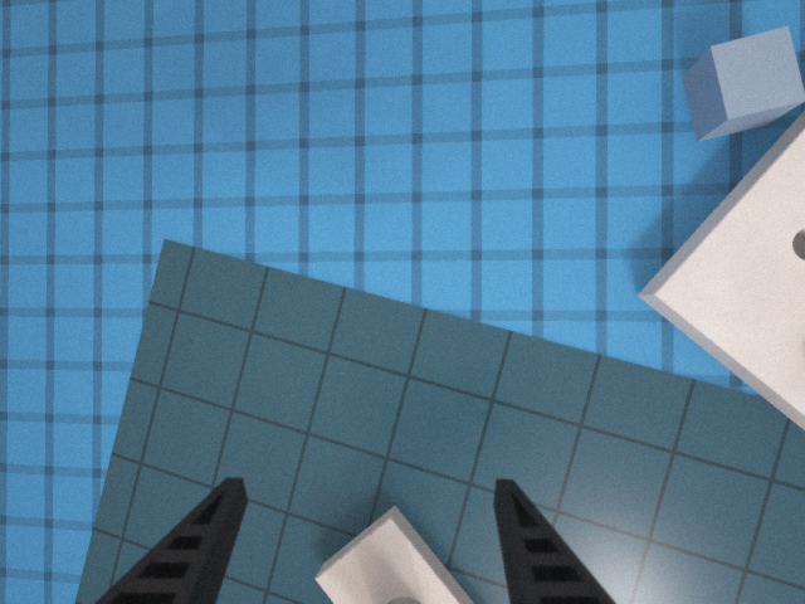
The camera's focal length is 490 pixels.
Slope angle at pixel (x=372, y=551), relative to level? 0°
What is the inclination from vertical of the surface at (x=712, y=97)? 0°
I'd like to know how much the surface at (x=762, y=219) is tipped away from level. 0°
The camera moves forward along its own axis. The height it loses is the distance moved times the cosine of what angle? 8°
